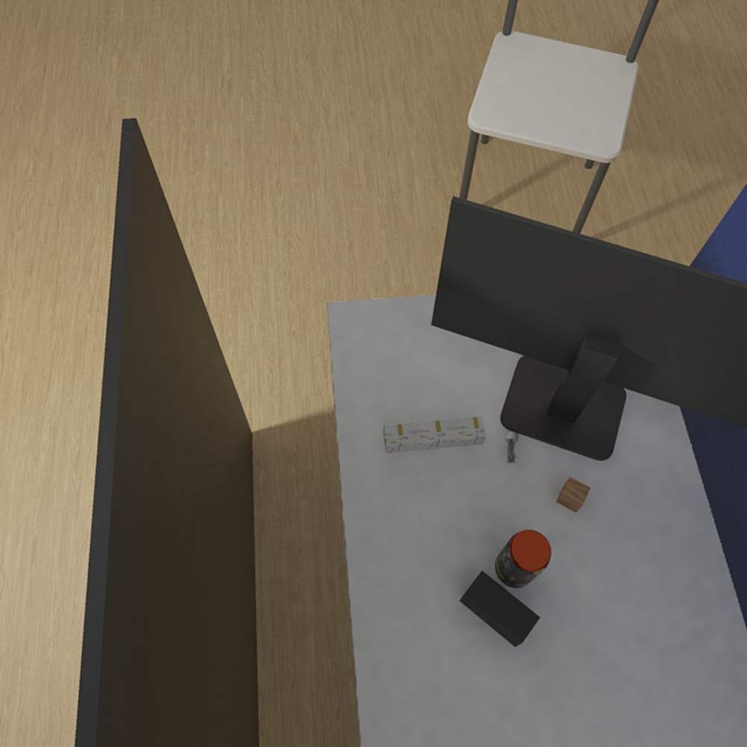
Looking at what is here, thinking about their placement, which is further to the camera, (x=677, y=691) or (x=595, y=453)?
(x=595, y=453)

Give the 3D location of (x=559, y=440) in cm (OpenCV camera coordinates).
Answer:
(35.2, 12.6, 139.5)

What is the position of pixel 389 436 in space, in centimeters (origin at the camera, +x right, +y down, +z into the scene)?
(3.0, 11.7, 136.7)

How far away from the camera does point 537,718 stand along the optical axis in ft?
3.91

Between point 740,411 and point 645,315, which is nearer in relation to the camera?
point 645,315

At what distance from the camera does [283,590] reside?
196.7 centimetres

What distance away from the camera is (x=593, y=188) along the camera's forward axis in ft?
7.14

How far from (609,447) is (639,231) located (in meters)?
1.36

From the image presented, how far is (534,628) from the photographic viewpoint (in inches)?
49.35

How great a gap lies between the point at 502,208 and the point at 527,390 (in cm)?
126.4

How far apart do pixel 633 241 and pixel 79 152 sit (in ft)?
6.43

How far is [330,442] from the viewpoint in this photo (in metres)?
2.15

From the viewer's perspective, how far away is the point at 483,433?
1.37 m

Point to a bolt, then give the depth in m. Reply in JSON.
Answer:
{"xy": [511, 447], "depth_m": 1.377}

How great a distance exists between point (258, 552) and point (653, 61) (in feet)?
7.75

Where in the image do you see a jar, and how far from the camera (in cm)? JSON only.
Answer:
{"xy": [523, 559], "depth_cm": 116.4}

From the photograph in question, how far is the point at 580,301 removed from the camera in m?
1.12

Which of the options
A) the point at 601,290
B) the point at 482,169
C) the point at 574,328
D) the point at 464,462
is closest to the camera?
the point at 601,290

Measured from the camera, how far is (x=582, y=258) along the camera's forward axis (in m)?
1.03
